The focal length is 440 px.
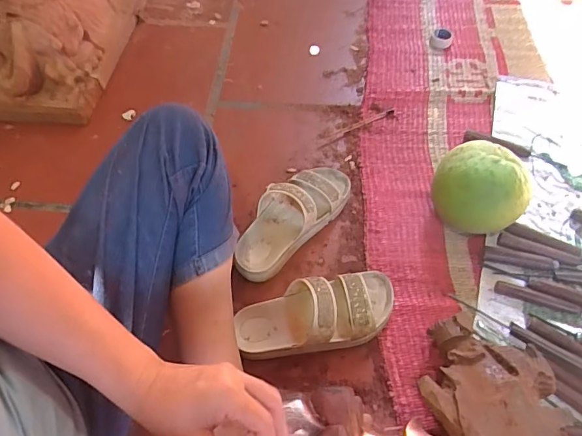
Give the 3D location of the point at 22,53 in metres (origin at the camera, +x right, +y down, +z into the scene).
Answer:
(-0.476, -0.291, 0.781)

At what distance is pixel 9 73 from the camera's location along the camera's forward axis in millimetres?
798

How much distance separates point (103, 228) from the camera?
0.45 m

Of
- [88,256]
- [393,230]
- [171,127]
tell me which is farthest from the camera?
[393,230]

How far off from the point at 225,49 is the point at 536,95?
2.053 ft

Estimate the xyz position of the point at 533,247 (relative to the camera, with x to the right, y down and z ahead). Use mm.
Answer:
(360, 44, 655)

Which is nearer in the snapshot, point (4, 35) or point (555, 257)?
point (555, 257)

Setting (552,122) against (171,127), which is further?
(552,122)

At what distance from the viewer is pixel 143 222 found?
461 millimetres

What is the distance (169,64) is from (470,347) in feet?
2.56

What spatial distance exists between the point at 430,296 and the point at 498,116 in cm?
38.1

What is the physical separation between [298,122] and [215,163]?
1.138 feet

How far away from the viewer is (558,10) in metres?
0.96

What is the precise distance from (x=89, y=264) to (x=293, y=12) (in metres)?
0.79

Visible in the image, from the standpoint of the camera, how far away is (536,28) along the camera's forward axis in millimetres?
942

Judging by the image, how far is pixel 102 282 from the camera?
0.43 metres

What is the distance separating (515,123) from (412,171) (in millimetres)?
216

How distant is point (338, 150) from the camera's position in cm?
78.7

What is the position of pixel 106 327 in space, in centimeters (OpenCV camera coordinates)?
(-15.0, 8.9, 35.8)

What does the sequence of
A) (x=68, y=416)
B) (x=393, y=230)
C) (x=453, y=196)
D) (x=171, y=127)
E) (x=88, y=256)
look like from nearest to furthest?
1. (x=68, y=416)
2. (x=88, y=256)
3. (x=171, y=127)
4. (x=453, y=196)
5. (x=393, y=230)

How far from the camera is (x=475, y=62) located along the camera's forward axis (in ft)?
2.90

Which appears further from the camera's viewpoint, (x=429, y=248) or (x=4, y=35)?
(x=4, y=35)

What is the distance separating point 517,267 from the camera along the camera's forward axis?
2.114ft
